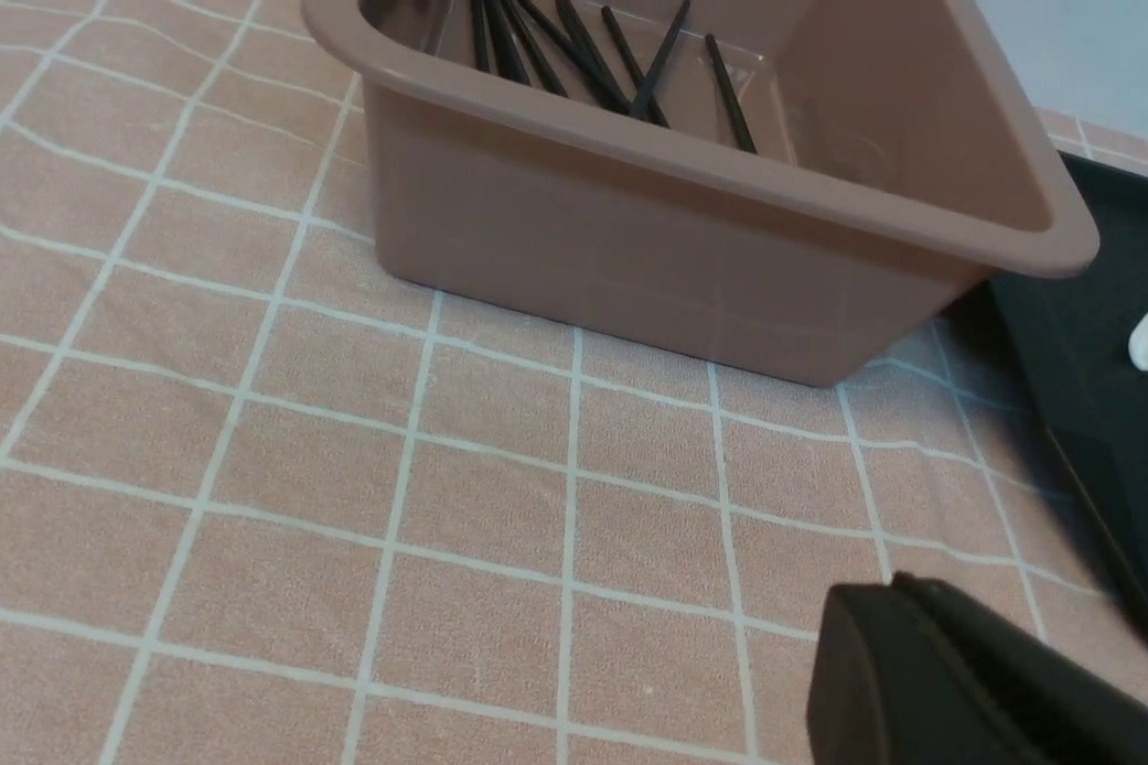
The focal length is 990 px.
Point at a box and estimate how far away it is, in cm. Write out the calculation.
Position in the image: (648, 241)
Endpoints: (373, 192), (1077, 192)
Span in pixels = 1077 - 373 = 704 px
Real span ≈ 20.8 cm
Depth = focal length * real span / span in pixels = 990 * 20.8 / 704 = 29.2 cm
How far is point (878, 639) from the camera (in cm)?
10.1
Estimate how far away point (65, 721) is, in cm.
20.4
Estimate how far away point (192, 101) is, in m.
0.35
